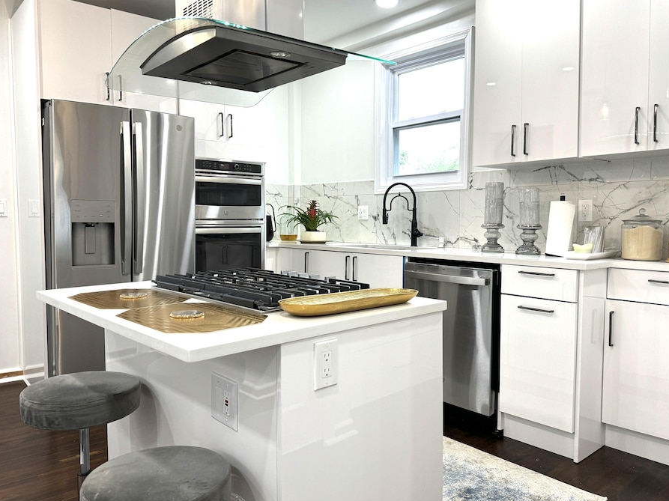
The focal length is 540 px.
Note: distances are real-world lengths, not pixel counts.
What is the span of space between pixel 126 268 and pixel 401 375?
2.46 meters

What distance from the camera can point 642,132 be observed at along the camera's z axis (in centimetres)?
259

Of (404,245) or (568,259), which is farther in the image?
(404,245)

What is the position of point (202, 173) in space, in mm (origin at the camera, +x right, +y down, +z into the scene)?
(-978, -572, 3962)

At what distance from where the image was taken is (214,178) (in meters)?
4.02

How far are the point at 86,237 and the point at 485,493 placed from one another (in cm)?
272

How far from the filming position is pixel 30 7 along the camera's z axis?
3308 millimetres

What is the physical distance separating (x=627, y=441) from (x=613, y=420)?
0.13 m

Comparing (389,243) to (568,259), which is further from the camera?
(389,243)

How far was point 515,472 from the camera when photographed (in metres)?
2.49

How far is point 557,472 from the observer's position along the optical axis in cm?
251

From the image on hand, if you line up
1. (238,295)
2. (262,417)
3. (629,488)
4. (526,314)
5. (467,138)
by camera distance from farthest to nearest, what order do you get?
(467,138), (526,314), (629,488), (238,295), (262,417)

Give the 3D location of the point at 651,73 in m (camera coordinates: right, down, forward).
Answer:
(1.51, -0.84, 2.56)

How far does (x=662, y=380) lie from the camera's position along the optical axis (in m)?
2.51

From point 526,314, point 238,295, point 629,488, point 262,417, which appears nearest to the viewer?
point 262,417

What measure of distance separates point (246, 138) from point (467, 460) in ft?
9.45

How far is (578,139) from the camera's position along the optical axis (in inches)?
112

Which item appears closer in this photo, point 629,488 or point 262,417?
point 262,417

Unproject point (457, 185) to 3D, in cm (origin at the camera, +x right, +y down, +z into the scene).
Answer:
(88, -47, 383)

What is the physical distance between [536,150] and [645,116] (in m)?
0.57

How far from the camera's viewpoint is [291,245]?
170 inches

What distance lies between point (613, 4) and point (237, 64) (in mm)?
1990

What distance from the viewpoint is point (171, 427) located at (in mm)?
1760
